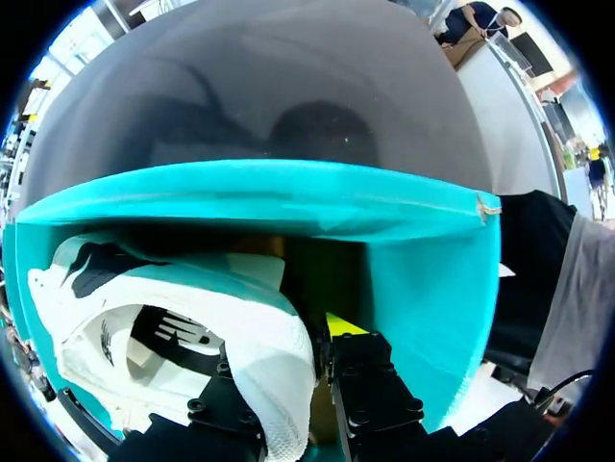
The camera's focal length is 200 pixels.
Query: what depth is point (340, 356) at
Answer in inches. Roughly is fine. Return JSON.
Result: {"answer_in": 3}
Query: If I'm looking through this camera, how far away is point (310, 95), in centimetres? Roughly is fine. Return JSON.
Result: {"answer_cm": 19}
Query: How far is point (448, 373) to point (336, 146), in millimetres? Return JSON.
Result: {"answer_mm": 199}
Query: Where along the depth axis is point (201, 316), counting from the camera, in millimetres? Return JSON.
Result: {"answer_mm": 66}
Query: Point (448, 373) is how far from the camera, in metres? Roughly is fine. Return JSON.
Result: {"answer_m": 0.05}
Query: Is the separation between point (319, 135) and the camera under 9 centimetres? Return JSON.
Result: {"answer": false}
